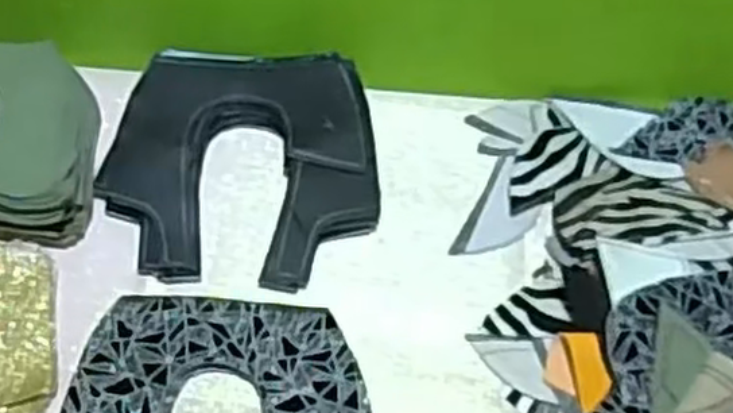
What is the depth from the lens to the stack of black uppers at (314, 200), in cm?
71.0
